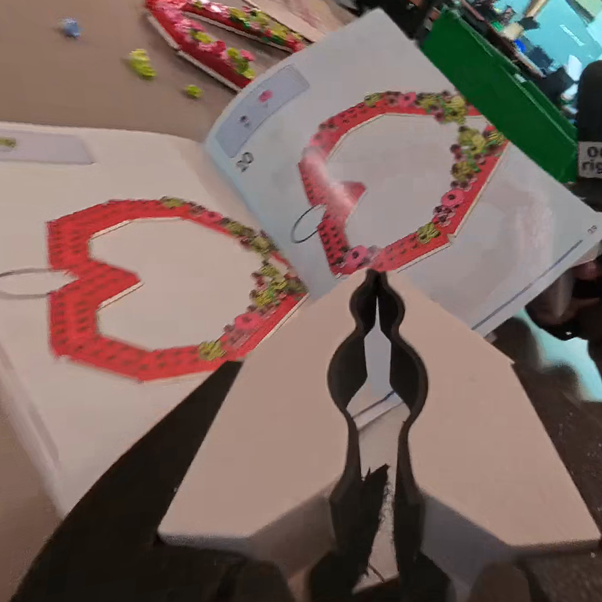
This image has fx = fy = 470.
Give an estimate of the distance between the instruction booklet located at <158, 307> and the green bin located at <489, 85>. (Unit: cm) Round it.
51 centimeters

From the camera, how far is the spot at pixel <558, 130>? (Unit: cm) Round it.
46 centimeters

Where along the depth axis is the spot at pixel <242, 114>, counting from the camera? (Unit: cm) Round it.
25 centimeters

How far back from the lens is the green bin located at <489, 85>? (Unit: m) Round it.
0.53 meters

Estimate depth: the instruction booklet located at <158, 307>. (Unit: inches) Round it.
7 inches

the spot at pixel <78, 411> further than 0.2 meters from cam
no

